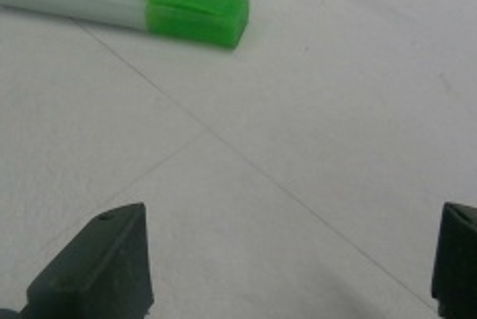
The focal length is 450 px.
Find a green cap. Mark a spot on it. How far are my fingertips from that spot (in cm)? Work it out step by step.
Where the fingertips would meet: pixel (287, 233), depth ≈ 11.2 cm
Green cap: pixel (196, 11), depth ≈ 18.2 cm
Forward = object depth - fingertip depth = 18.2 - 11.2 = 7.0 cm
Right of the fingertips ≈ -3.2 cm
Down from the fingertips ≈ -8.6 cm
Straight-line distance = sqrt(forward^2 + right^2 + down^2) = sqrt(7.0^2 + (-3.2)^2 + (-8.6)^2) = 11.5 cm
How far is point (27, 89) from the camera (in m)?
0.177
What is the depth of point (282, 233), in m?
0.144
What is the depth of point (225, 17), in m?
0.181
